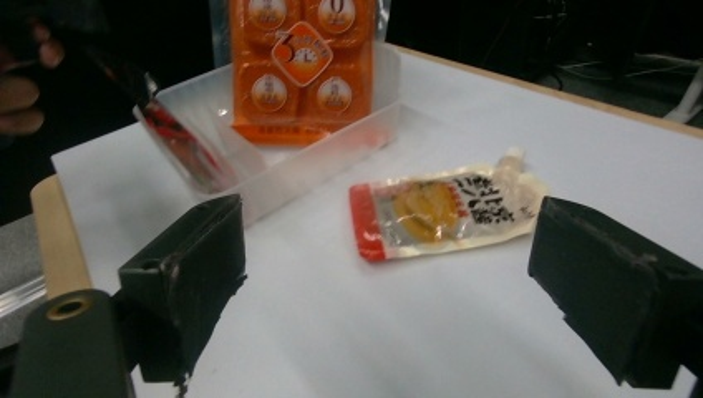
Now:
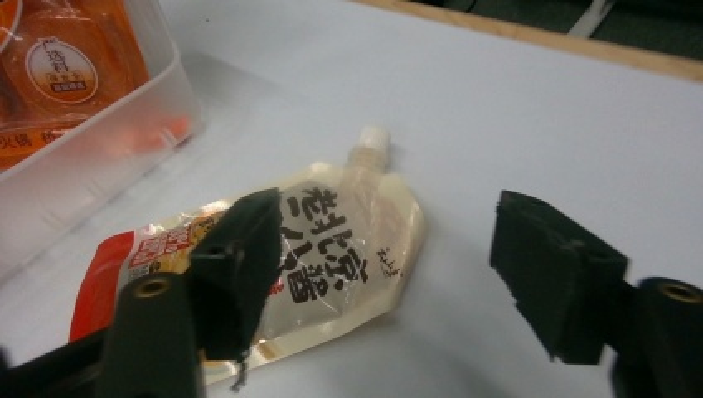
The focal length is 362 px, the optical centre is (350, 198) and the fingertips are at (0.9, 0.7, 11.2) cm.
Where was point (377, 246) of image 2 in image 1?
[520, 206]
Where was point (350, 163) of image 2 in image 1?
[500, 165]
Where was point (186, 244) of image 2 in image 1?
[408, 191]
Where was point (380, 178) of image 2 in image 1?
[519, 174]
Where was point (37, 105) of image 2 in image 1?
[315, 111]
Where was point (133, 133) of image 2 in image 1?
[368, 135]
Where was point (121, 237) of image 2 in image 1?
[363, 185]
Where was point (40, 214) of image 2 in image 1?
[321, 167]
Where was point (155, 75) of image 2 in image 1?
[386, 105]
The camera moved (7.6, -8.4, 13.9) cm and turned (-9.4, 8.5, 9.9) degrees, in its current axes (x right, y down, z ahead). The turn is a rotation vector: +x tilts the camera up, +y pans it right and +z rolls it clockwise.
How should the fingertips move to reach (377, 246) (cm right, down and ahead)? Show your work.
Match in image 1: (520, 206)
Lens distortion: small
Corrected for the turn = (520, 206) rotated by (9.4, -8.5, -9.9) degrees = (454, 124)
Disparity in y = 124 − 246 = -122 px
Pixels from centre = 124 − 198 = -74 px
Depth = (focal length × move down − pixels from centre × move ahead) / disparity = (362 × (-8.4) − (-74) × 13.9) / (-122) = (-3040.8 − (-1028.6)) / (-122) = -2012.2 / (-122) = 16.5 cm
Right of the camera = (x − centre x) × depth / focal length = (377 − 350) × 16.5 / 362 = 1.2 cm
Down from the camera = (y − centre y) × depth / focal length = (246 − 198) × 16.5 / 362 = 2.2 cm
Offset = (right, down, depth) − fingertips = (1.2, 2.2, 16.5) − (0.9, 0.7, 11.2) = (0.3, 1.5, 5.3) cm
Between the fingers? no
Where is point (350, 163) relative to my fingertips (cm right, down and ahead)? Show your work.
Match in image 1: (500, 165)
Lens distortion: small
Corrected for the turn = (500, 165) rotated by (9.4, -8.5, -9.9) degrees = (432, 86)
Disparity in x = 432 − 350 = 82 px
Pixels from centre = 432 − 350 = 82 px
Depth = (focal length × move right − pixels from centre × move ahead) / disparity = (362 × 7.6 − 82 × 13.9) / 82 = (2751.2 − 1139.8) / 82 = 1611.4 / 82 = 19.7 cm
Right of the camera = (x − centre x) × depth / focal length = (350 − 350) × 19.7 / 362 = 0.0 cm
Down from the camera = (y − centre y) × depth / focal length = (163 − 198) × 19.7 / 362 = -1.9 cm
Offset = (right, down, depth) − fingertips = (0.0, -1.9, 19.7) − (0.9, 0.7, 11.2) = (-0.9, -2.6, 8.5) cm
Between the fingers? no
